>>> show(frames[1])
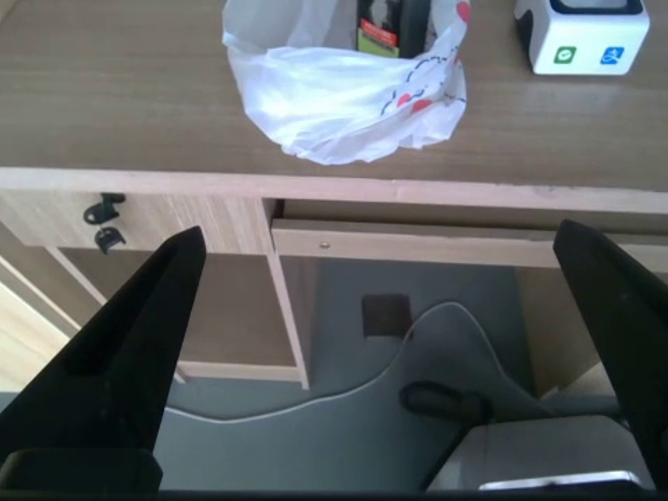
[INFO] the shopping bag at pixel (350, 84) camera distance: 34.4 centimetres
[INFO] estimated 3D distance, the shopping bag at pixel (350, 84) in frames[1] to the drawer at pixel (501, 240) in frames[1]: 23.6 centimetres
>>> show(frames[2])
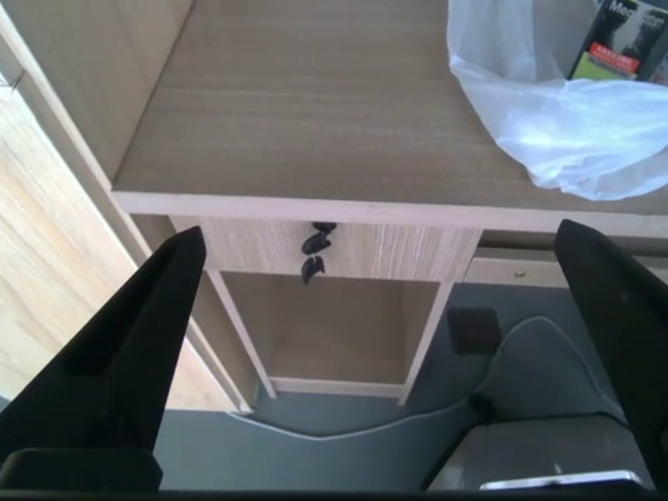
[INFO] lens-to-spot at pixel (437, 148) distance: 40.7 centimetres
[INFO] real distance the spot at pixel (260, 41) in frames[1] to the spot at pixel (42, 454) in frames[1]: 44.0 centimetres
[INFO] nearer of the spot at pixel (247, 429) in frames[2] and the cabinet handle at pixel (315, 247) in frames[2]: the cabinet handle at pixel (315, 247) in frames[2]
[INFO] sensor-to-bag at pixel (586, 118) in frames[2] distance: 32.9 centimetres
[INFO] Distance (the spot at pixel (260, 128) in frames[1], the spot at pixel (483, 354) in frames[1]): 80.7 centimetres
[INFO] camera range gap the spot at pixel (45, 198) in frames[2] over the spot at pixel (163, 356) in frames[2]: 26.6 centimetres
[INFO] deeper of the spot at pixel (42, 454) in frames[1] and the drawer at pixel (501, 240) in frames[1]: the drawer at pixel (501, 240) in frames[1]
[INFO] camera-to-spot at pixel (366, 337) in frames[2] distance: 93.9 centimetres
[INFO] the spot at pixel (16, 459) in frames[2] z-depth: 6.4 centimetres
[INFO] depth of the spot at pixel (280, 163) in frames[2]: 39.7 centimetres
